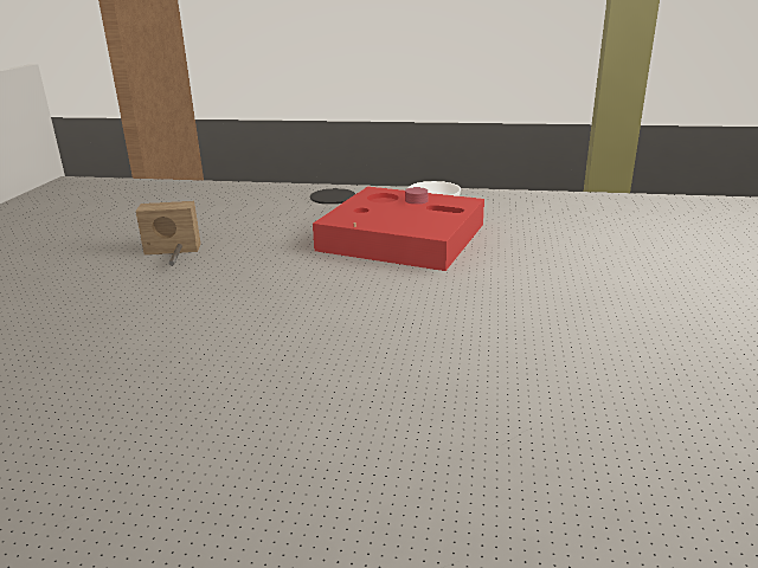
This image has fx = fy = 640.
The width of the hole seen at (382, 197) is 2.1in.
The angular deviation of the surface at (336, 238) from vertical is 0°.
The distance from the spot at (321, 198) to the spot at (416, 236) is 14.3in.
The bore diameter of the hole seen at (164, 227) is 1.4in.
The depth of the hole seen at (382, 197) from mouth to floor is 0.3in.
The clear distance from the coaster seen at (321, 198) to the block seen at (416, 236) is 2.6in.
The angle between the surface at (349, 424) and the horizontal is 0°.
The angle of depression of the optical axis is 25°.
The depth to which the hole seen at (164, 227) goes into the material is 0.5in.
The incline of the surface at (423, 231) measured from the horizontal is 1°.
